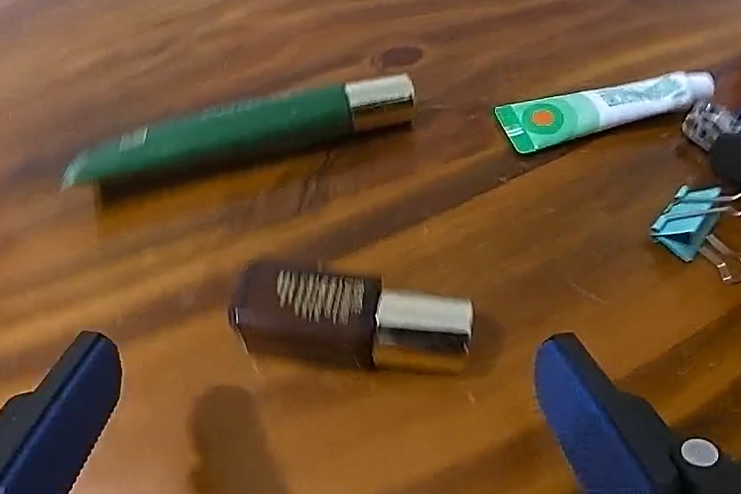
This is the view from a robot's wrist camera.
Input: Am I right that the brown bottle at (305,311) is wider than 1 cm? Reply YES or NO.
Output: YES
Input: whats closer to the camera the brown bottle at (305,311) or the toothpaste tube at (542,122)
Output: the brown bottle
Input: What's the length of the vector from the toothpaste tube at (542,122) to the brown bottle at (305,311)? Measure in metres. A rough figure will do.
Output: about 0.11 m
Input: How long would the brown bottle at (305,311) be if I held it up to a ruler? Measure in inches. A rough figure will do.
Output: about 2 in
